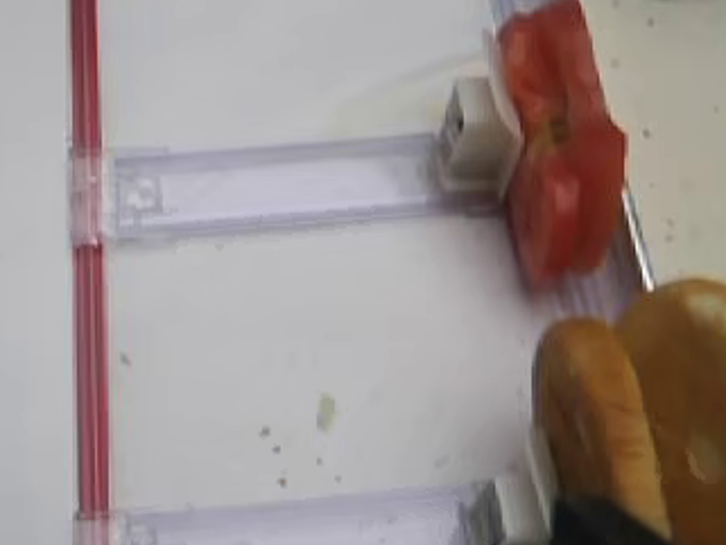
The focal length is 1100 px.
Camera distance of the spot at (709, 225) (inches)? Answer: 16.1 inches.
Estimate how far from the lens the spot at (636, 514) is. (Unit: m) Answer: 0.268 meters.
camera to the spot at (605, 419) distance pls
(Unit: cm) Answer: 27.5 centimeters.
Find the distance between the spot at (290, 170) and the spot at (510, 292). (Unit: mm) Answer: 90 millimeters.
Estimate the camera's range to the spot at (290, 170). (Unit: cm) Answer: 40.7 centimeters.
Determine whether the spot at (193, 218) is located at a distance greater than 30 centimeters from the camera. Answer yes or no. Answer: Yes.
